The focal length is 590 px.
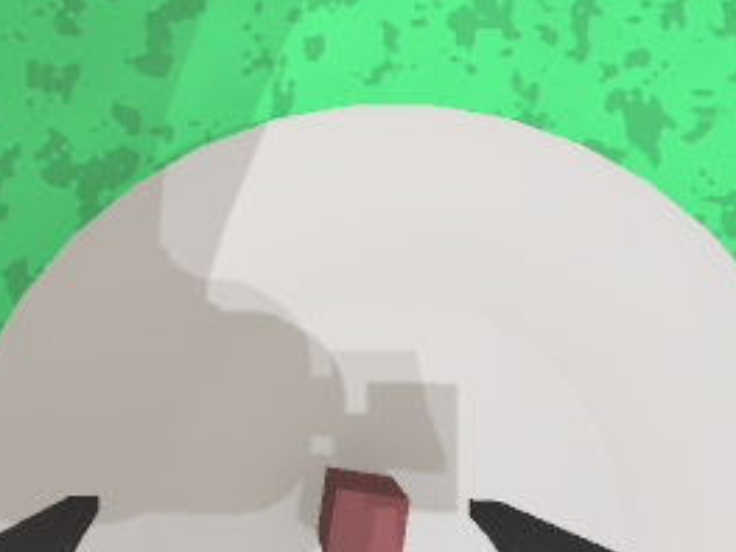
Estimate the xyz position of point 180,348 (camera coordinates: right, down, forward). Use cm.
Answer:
(-5.3, 2.0, 16.1)

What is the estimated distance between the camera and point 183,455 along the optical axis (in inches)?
6.43

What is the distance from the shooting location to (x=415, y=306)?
0.584 ft

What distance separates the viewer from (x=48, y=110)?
0.530ft

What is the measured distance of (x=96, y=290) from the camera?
0.486 feet

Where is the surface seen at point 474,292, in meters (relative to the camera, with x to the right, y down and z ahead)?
(0.029, 0.005, 0.180)

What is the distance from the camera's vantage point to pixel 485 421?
18.1cm

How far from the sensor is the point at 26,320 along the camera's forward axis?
5.57 inches

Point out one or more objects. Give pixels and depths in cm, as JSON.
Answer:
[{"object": "block", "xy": [362, 519], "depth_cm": 15.4}, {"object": "plate", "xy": [409, 368], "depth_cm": 17.7}]

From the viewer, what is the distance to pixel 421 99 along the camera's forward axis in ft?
0.604

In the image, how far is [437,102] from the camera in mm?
185
